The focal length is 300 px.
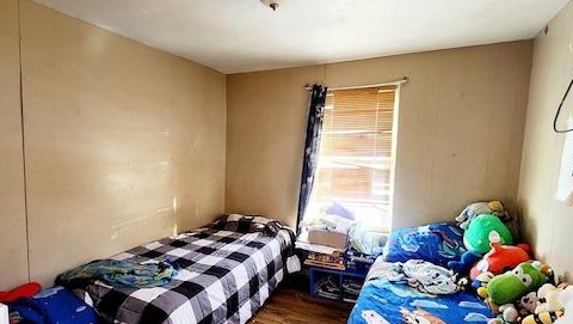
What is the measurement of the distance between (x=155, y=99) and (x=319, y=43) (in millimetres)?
1510

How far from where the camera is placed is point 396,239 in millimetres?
2543

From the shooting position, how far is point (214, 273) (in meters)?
2.12

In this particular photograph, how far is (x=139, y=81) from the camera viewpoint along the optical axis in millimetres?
2459

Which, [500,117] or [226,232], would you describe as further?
[226,232]

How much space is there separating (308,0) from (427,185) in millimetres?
1872

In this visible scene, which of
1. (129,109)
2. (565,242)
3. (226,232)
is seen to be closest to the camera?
(565,242)

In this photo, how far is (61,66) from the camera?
6.27 feet

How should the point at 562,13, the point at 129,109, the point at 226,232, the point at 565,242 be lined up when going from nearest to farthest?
the point at 565,242
the point at 562,13
the point at 129,109
the point at 226,232

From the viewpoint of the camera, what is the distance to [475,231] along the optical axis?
7.21 ft

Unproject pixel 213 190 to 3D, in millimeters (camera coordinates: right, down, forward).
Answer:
(-869, 341, 3401)

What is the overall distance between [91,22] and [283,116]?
187 cm

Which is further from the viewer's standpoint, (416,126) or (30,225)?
(416,126)

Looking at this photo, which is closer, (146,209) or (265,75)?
(146,209)

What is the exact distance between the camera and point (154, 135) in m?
2.61

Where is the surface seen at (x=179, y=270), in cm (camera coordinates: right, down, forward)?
(-79, 80, 209)

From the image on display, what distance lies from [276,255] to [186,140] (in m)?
1.46

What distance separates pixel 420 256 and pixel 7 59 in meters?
3.07

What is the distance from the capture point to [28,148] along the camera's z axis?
68.2 inches

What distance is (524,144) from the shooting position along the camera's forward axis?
95.5 inches

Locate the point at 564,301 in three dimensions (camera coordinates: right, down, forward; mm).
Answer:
(971, 494, 1071)

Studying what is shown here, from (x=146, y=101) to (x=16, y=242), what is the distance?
138cm

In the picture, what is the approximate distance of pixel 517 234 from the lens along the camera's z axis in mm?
2274
